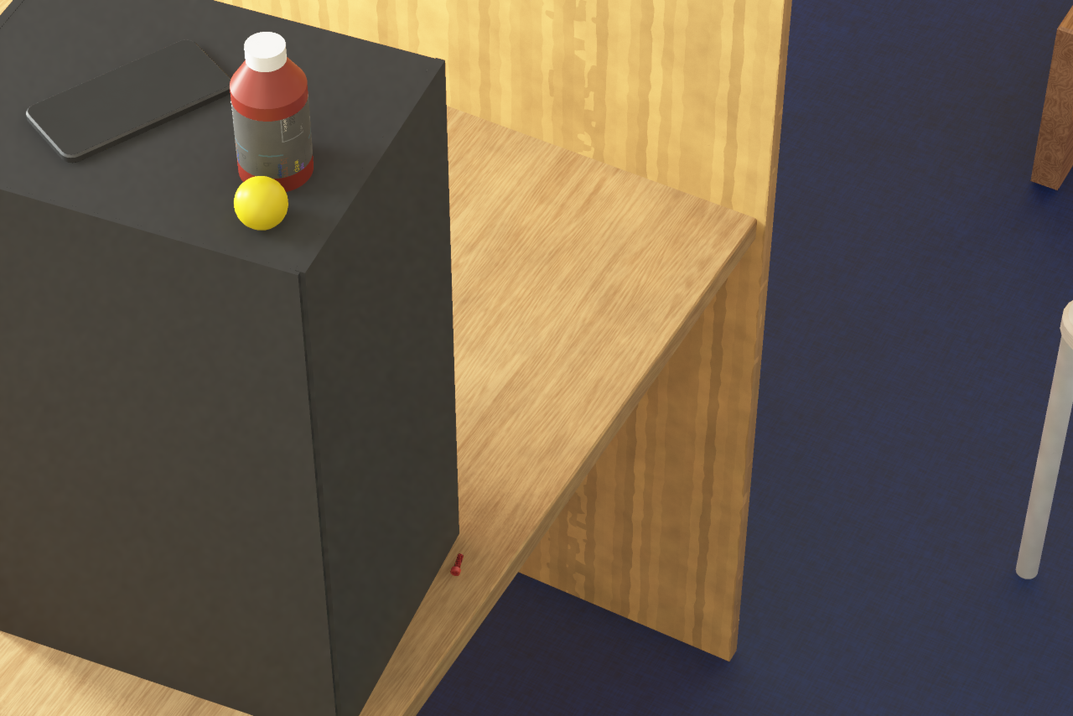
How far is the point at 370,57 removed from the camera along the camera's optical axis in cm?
218.6

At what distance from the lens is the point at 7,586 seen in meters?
2.46

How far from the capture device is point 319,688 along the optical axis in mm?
2381

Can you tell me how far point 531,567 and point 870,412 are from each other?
53.9cm

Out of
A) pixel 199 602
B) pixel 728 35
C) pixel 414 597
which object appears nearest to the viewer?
pixel 199 602

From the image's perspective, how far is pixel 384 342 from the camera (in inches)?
87.89

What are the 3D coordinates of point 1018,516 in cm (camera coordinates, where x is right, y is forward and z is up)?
(62.7, 359.7, -20.5)

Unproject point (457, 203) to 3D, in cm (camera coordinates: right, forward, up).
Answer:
(-8.3, 291.3, 16.3)

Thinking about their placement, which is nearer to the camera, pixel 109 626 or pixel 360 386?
pixel 360 386

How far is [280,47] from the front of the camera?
2.01m

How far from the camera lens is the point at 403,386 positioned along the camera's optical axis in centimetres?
231.3

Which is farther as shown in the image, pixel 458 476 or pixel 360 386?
pixel 458 476

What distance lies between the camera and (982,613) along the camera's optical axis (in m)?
3.49

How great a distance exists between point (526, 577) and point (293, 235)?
5.037 ft

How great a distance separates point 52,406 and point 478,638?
1.29 meters

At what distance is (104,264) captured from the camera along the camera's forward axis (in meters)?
2.09

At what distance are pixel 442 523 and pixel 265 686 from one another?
0.24 m
